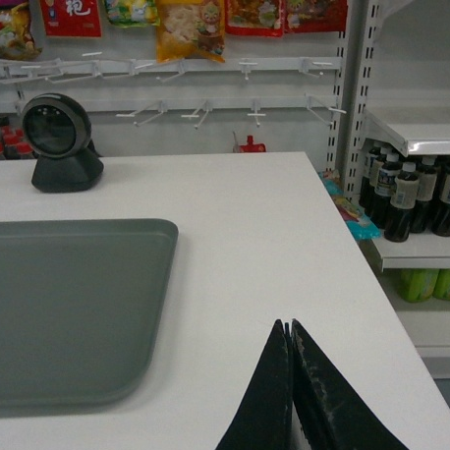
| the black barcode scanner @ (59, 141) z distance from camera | 22.6 inches. |
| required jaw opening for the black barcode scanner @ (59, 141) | 3.3 inches. |
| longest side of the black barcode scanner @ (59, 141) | 5.5 inches. |
